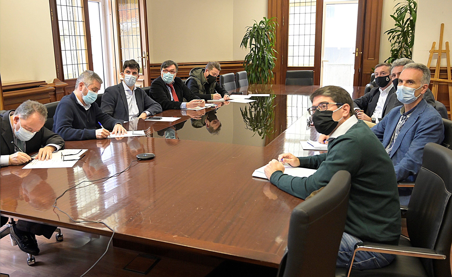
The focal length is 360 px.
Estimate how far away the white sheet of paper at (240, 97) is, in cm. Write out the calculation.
Edge pixels: (229, 96), (251, 96)
Actual size ~ 29.8 cm
Size in the image = 251 - 229 = 22 px
Distance = focal length * actual size / size in the image = 360 * 29.8 / 22 = 487.6 cm
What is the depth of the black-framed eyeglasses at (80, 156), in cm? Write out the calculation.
Edge pixels: (62, 160), (84, 155)
Actual size ~ 14.1 cm
Size in the image = sqrt((84 - 62)**2 + (160 - 155)**2) = 23 px
Distance = focal length * actual size / size in the image = 360 * 14.1 / 23 = 220.7 cm
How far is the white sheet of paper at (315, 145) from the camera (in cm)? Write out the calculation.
Edge pixels: (301, 145), (327, 145)
Actual size ~ 17.7 cm
Size in the image = 327 - 301 = 26 px
Distance = focal length * actual size / size in the image = 360 * 17.7 / 26 = 245.1 cm
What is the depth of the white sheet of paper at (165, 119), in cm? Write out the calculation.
Edge pixels: (145, 118), (177, 119)
Actual size ~ 30.8 cm
Size in the image = sqrt((177 - 145)**2 + (119 - 118)**2) = 32 px
Distance = focal length * actual size / size in the image = 360 * 30.8 / 32 = 346.5 cm
